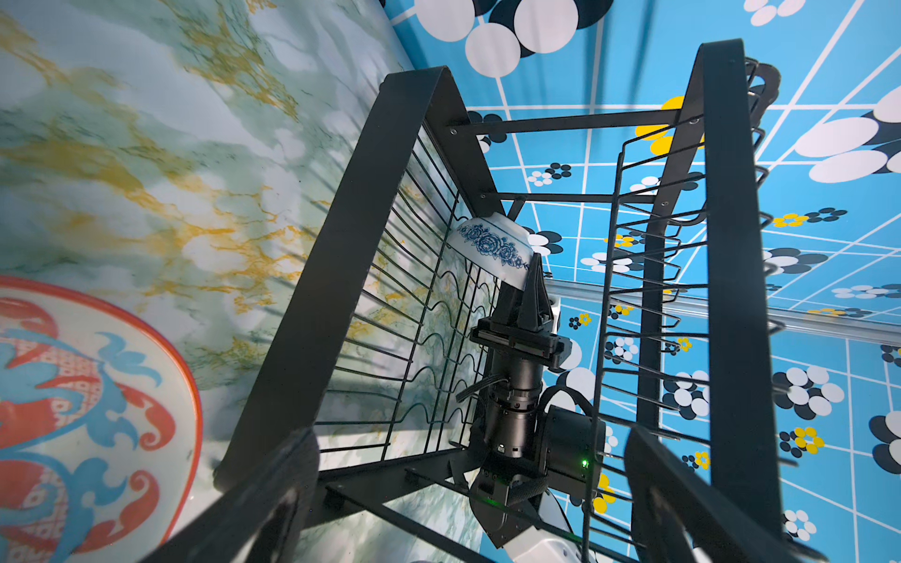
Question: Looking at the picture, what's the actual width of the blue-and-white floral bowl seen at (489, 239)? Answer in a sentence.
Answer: To grasp the blue-and-white floral bowl seen at (489, 239), the gripper must open about 8.3 centimeters.

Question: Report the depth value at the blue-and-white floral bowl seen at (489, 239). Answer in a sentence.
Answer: The z-distance from the camera to the blue-and-white floral bowl seen at (489, 239) is 34.1 centimeters.

